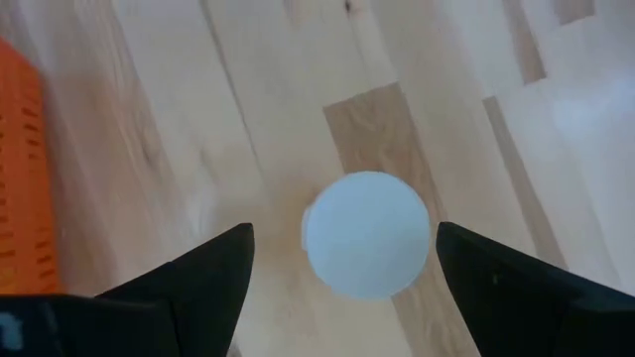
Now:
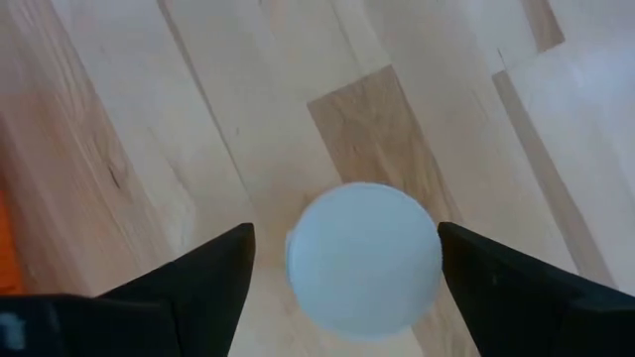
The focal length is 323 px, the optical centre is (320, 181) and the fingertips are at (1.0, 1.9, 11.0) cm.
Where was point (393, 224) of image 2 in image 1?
[393, 208]
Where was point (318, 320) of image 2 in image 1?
[327, 281]
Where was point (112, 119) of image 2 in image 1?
[150, 102]
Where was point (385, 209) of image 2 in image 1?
[387, 196]
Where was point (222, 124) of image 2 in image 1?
[248, 120]
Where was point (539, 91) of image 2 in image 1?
[522, 117]
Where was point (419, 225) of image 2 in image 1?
[414, 211]
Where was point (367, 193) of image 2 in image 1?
[374, 182]
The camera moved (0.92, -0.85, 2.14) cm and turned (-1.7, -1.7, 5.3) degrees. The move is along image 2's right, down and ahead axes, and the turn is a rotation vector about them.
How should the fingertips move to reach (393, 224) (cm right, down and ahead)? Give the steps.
In image 1: (393, 208)
Lens distortion: small
Without the rotation = (393, 208) rotated by (1.7, 1.7, -5.3) degrees = (405, 191)
Parallax in y = 191 - 224 = -33 px
Pixels from centre = 191 - 181 = 10 px
Depth = (focal length × move down - pixels from centre × move ahead) / parallax = (323 × (-0.85) - 10 × 2.14) / (-33) = (-274.55 - 21.4) / (-33) = -295.95 / (-33) = 9.0 cm
Right of the camera = (x - centre x) × depth / focal length = (393 - 320) × 9.0 / 323 = 2.0 cm
Down from the camera = (y - centre y) × depth / focal length = (224 - 181) × 9.0 / 323 = 1.2 cm
Offset = (right, down, depth) - fingertips = (2.0, 1.2, 9.0) - (1.0, 1.9, 11.0) = (1.0, -0.7, -2.0) cm
If I closed now, would that point be between the fingertips? maybe
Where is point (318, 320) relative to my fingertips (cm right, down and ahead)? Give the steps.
In image 1: (327, 281)
Lens distortion: small
Without the rotation = (327, 281) rotated by (1.7, 1.7, -5.3) degrees = (345, 269)
Parallax in y = 269 - 320 = -51 px
Pixels from centre = 269 - 181 = 88 px
Depth = (focal length × move down - pixels from centre × move ahead) / parallax = (323 × (-0.85) - 88 × 2.14) / (-51) = (-274.55 - 188.32) / (-51) = -462.87 / (-51) = 9.1 cm
Right of the camera = (x - centre x) × depth / focal length = (318 - 320) × 9.1 / 323 = -0.1 cm
Down from the camera = (y - centre y) × depth / focal length = (320 - 181) × 9.1 / 323 = 3.9 cm
Offset = (right, down, depth) - fingertips = (-0.1, 3.9, 9.1) - (1.0, 1.9, 11.0) = (-1.1, 2.0, -1.9) cm
If I closed now, would that point be between the fingertips? maybe
